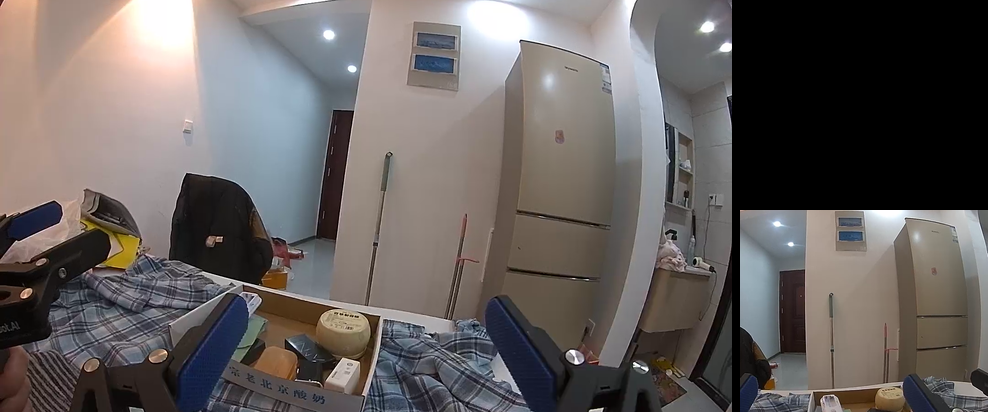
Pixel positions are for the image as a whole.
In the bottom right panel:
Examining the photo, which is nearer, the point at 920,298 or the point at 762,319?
the point at 920,298

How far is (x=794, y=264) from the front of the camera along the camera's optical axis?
4287mm

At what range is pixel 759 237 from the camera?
8.809 feet

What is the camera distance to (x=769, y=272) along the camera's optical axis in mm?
3582

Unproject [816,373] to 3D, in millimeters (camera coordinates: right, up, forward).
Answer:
(-469, -629, 1640)

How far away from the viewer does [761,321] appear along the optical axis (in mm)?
3111

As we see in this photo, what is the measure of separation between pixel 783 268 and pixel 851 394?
4.586 metres

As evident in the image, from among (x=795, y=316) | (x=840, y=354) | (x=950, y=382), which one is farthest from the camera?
(x=795, y=316)

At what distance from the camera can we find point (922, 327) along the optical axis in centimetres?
130.3

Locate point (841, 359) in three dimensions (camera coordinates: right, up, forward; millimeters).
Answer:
(-220, -478, 1680)

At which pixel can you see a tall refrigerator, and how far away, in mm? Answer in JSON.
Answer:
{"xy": [934, 302], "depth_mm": 1318}

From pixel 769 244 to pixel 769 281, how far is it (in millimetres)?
895

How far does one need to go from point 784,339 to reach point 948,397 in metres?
4.461

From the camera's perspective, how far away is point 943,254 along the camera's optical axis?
4.419 feet

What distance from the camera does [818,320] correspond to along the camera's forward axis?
1.687 meters

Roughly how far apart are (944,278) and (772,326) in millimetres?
3706

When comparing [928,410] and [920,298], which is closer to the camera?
[928,410]

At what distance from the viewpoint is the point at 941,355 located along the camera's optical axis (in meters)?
1.309
